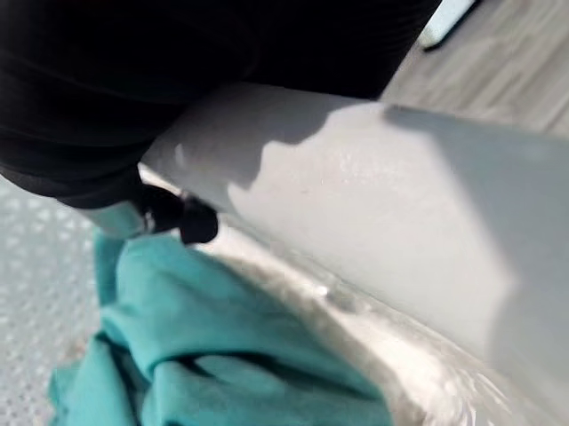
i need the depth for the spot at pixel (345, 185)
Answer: 1.8in
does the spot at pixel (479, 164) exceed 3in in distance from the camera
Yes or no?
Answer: no
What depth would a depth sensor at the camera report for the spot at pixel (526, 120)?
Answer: 34.2in
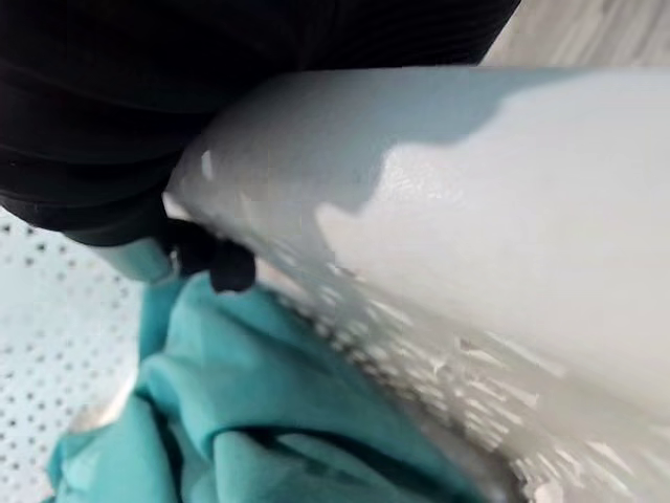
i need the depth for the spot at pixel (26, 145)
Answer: 1.8in
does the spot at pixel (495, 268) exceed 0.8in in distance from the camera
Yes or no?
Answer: yes
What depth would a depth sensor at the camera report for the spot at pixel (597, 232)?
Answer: 1.3in
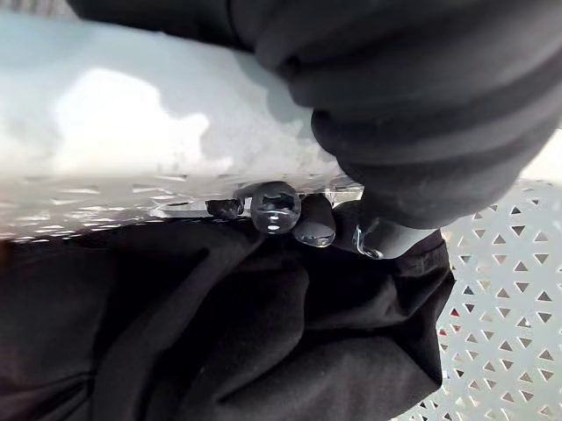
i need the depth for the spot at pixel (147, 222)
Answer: 4.5in
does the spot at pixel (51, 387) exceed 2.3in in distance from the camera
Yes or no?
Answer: yes
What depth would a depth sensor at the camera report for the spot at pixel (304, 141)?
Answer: 2.8in
